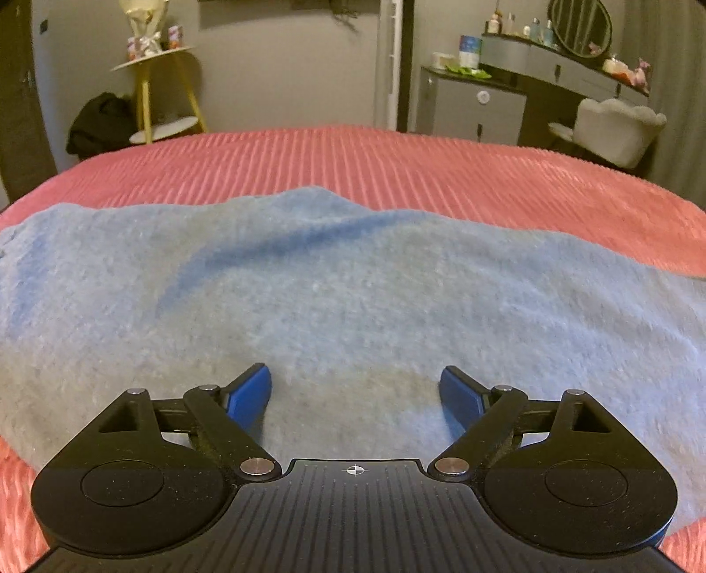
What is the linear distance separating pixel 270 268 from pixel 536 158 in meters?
0.464

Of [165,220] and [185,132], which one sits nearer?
[165,220]

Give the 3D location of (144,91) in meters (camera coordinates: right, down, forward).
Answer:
(-0.995, -0.958, 1.118)

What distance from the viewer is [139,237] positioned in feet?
0.782

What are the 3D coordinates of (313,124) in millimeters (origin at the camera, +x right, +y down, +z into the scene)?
(-231, -938, 1674)

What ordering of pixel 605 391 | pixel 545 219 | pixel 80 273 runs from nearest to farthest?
pixel 605 391 < pixel 80 273 < pixel 545 219

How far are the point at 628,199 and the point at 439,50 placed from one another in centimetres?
137.5

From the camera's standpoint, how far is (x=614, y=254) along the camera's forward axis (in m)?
0.243

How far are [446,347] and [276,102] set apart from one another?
1.810 meters

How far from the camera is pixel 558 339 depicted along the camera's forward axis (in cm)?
19.7

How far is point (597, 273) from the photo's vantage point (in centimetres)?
23.4

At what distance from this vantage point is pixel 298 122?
1657 mm

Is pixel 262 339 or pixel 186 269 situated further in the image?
pixel 186 269

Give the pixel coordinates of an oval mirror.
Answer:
(578,26)

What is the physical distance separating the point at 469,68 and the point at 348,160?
1300mm

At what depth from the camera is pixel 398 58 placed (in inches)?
46.60

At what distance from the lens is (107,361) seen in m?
0.166

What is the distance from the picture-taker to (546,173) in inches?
15.87
